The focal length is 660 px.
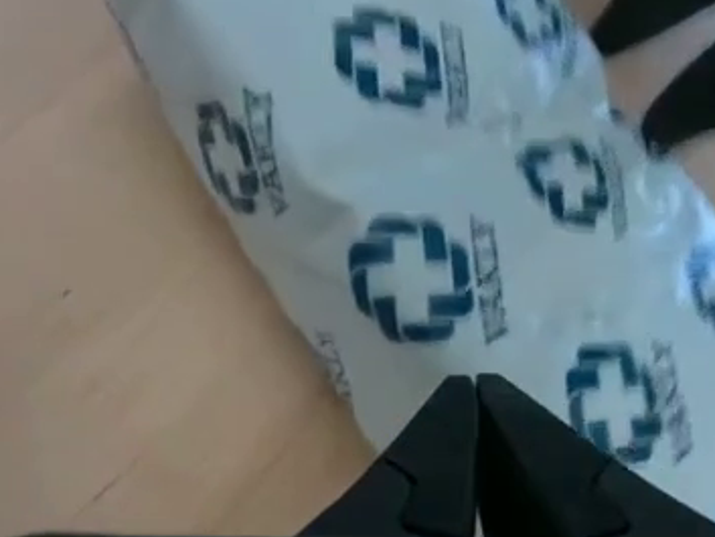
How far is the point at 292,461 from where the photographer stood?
0.153m

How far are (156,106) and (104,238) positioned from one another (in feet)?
0.125

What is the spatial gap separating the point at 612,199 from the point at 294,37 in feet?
0.260

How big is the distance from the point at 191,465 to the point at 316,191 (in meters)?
0.068

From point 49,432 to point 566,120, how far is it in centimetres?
13.5

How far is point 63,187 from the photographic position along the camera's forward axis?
0.524 feet

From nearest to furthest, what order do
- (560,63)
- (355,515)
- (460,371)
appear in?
(355,515) < (460,371) < (560,63)

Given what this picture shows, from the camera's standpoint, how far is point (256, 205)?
0.450 feet

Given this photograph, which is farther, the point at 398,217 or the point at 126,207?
the point at 126,207

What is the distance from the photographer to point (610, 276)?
14.3cm

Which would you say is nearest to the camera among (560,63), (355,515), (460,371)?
(355,515)

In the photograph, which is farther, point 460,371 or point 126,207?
point 126,207

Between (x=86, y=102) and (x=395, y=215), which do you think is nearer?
(x=395, y=215)

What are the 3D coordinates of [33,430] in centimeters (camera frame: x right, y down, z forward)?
(-6.9, 3.5, 14.2)

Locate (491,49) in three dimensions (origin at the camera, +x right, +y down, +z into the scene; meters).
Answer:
(0.030, -0.049, 0.148)

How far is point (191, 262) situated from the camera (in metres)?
0.162

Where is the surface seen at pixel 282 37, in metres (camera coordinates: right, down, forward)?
(-0.015, -0.046, 0.133)

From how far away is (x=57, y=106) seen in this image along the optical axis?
0.166 metres

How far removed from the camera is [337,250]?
0.131 m

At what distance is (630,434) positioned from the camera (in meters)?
0.133

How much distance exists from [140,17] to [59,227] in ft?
0.176

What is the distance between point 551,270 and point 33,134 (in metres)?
0.126

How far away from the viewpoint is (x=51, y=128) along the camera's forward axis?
16.3cm
